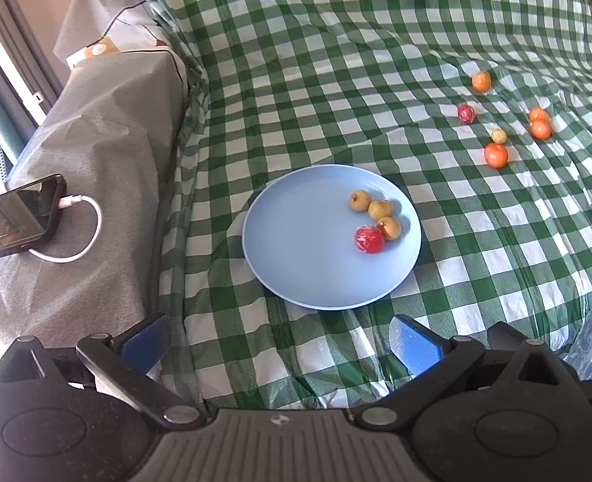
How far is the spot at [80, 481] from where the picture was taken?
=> 3.5 cm.
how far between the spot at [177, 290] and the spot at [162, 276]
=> 2.5 cm.
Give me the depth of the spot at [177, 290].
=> 32.7 cm.
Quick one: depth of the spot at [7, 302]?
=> 19.0 cm.
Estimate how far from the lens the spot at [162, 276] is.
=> 33.4 cm.
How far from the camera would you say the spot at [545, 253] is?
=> 32.1 cm.
